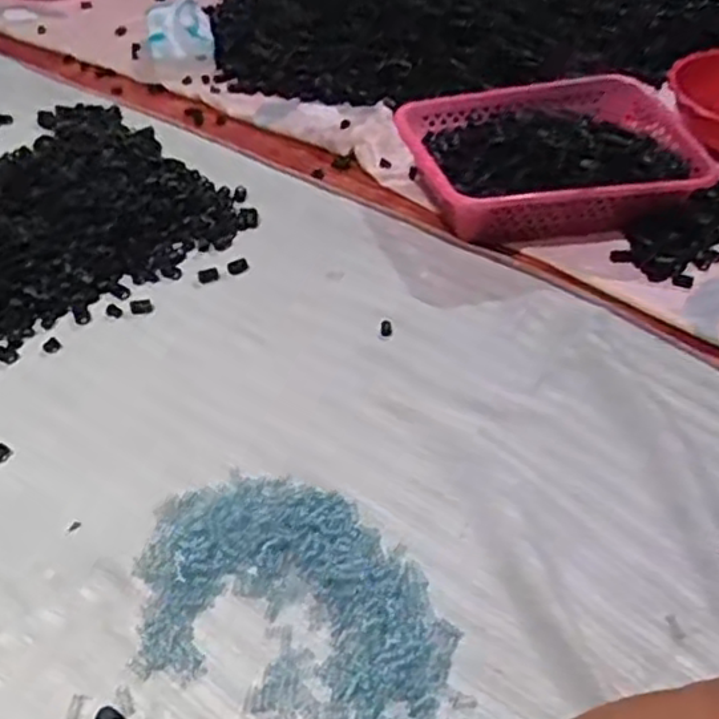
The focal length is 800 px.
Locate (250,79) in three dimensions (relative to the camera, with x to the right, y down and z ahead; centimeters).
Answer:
(-15.2, -39.2, 112.0)

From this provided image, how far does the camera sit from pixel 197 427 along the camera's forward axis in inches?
25.00

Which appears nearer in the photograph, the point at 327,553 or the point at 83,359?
the point at 327,553

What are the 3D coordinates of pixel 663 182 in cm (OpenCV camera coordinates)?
(32.4, -18.8, 84.9)

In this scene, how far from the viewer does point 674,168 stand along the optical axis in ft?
2.870

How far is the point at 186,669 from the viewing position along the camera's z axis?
1.585ft

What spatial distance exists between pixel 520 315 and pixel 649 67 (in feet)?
3.037

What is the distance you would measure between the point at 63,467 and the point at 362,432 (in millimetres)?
228

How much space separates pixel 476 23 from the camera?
116.2cm

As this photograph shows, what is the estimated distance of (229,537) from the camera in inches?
21.49

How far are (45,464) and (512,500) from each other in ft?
1.139

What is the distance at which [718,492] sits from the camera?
1.999 feet

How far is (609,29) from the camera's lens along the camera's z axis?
4.484 ft

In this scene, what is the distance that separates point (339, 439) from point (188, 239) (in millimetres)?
302

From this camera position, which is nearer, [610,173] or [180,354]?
[180,354]

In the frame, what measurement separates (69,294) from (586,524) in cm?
48.9

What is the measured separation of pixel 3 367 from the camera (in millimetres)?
672

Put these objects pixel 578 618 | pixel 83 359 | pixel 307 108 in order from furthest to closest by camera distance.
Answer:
1. pixel 307 108
2. pixel 83 359
3. pixel 578 618

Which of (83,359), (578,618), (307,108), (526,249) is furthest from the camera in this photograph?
(307,108)

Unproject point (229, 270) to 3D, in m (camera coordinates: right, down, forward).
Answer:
(-0.129, -0.088, 0.790)

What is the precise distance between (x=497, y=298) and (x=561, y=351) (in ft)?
0.309

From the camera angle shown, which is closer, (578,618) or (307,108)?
(578,618)

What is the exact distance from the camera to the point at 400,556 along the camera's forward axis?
549 millimetres
